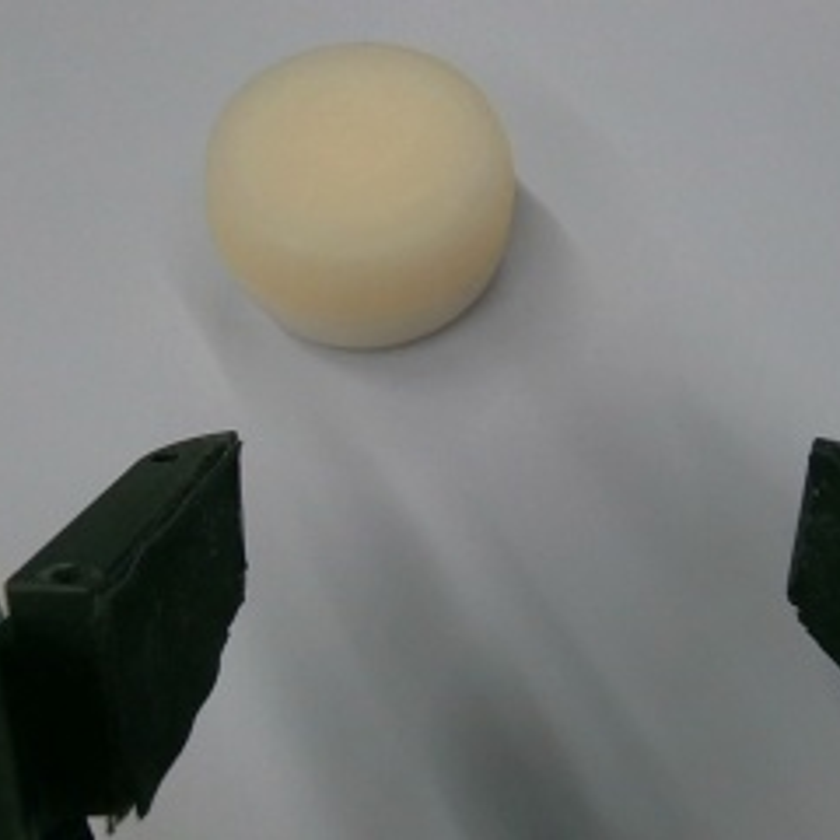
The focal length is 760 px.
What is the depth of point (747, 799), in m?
0.131
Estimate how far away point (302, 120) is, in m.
0.153
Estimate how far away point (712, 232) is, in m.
0.184
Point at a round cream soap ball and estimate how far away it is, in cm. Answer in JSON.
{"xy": [358, 148], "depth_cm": 14.7}
